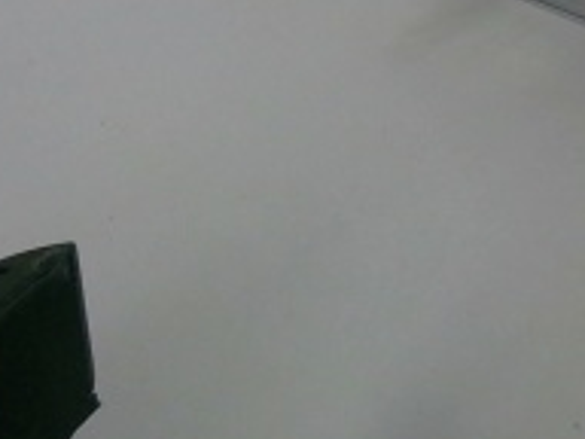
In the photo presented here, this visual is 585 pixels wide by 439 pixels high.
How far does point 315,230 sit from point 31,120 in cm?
12.8

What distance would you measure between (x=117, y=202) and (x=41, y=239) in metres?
0.028

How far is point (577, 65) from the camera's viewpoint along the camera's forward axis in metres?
0.306

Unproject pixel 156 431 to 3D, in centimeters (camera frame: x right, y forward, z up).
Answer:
(-3.6, 18.2, -5.7)

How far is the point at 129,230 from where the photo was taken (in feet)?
0.767

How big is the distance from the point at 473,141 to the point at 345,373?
0.122 meters

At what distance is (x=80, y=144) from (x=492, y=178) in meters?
0.160

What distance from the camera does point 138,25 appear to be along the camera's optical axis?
0.327 meters

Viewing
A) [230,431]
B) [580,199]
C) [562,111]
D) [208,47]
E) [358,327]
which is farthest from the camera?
[208,47]

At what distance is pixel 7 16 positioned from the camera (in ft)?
1.087

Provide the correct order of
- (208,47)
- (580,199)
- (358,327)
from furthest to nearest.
(208,47), (580,199), (358,327)

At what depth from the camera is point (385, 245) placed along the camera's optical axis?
22.7cm

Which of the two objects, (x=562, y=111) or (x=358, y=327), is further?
(x=562, y=111)

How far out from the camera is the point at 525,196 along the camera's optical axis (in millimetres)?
244

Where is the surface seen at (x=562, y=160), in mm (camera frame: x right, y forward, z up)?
(109, 258, 24)

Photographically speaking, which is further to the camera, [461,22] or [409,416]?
[461,22]

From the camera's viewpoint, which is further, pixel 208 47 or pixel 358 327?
pixel 208 47

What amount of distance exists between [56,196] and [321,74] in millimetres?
125

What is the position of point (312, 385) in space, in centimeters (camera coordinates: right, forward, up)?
(0.6, 19.1, -4.8)

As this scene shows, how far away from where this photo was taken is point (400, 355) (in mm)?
197

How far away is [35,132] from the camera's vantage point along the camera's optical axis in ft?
0.888

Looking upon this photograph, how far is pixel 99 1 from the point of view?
34.4 centimetres

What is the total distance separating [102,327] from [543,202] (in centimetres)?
16.1
